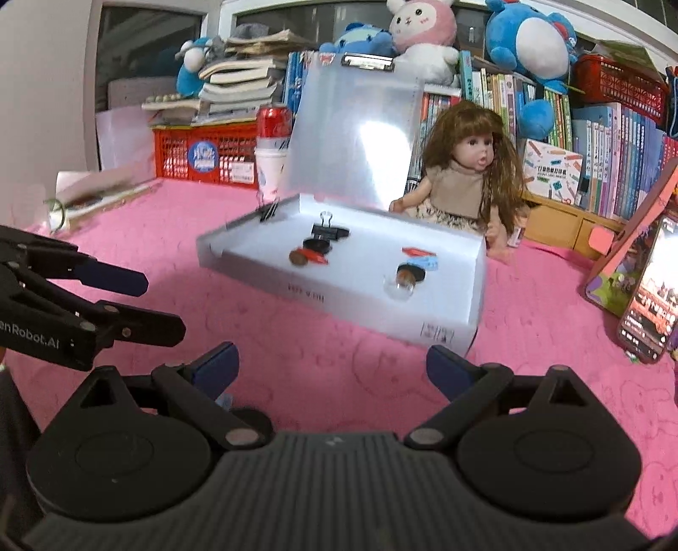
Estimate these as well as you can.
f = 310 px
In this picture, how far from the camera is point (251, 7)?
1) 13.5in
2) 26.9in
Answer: 2) 26.9in
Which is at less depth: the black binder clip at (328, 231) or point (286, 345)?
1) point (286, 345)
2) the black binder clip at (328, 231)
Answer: 1) point (286, 345)
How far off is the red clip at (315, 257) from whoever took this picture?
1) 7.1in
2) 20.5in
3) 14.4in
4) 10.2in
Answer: 3) 14.4in
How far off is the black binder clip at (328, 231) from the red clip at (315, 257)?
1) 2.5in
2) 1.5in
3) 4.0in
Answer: 1) 2.5in
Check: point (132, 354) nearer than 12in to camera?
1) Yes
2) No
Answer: 1) Yes
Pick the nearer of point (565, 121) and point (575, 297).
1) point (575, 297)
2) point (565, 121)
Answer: 1) point (575, 297)
